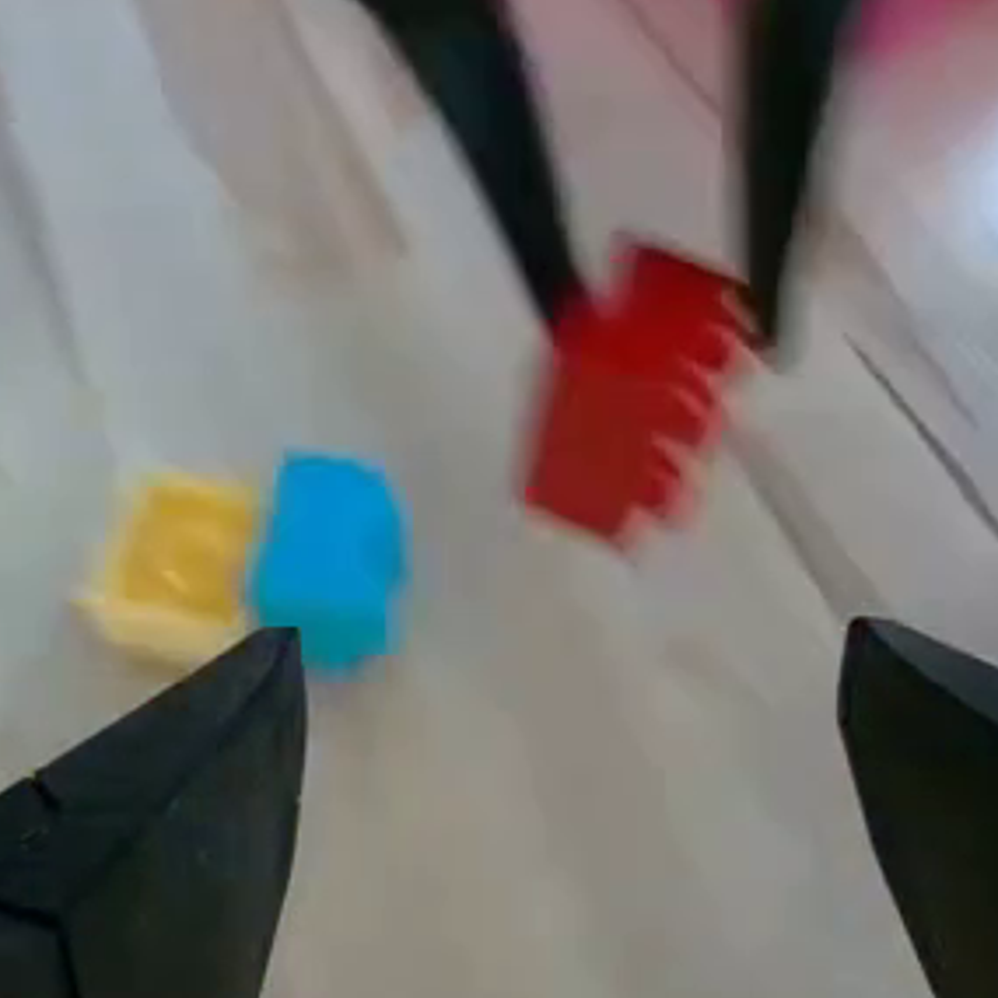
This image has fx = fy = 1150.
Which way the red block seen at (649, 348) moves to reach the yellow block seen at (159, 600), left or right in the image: left.
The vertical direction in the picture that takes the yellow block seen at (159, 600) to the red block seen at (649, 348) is up.
